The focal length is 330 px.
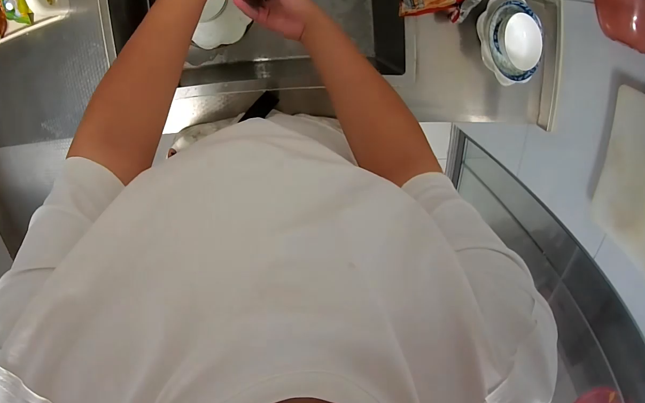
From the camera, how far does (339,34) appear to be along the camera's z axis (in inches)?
16.90

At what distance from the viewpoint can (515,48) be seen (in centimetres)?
59.4

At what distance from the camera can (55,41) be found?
507 millimetres

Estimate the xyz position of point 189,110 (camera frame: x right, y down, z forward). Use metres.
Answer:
(-0.293, -0.206, 0.677)

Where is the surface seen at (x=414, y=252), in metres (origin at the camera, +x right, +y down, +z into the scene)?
(0.072, 0.039, 0.244)

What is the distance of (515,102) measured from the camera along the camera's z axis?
31.79 inches

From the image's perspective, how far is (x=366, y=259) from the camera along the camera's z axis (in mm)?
232

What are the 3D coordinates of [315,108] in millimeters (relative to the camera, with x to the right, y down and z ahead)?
(-11, -199, 696)

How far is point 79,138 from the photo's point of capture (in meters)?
0.27

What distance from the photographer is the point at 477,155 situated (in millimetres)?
1486

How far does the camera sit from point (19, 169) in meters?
0.65

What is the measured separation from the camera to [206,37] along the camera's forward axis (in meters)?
0.68
